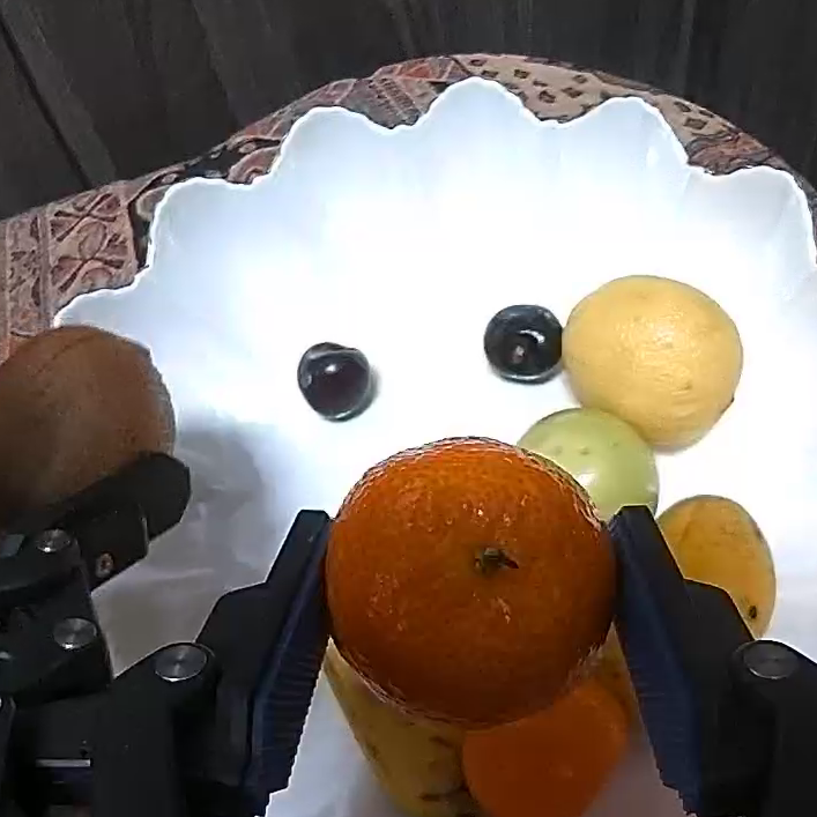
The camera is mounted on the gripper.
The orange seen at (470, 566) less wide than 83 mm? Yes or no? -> yes
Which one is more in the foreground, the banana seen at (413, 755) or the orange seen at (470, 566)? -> The orange is closest.
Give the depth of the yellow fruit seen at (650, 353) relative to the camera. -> The depth is 212 mm.
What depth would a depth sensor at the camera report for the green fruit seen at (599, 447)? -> 199 mm from the camera.
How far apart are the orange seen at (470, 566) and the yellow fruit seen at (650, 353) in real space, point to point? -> Roughly 132 mm in a straight line.
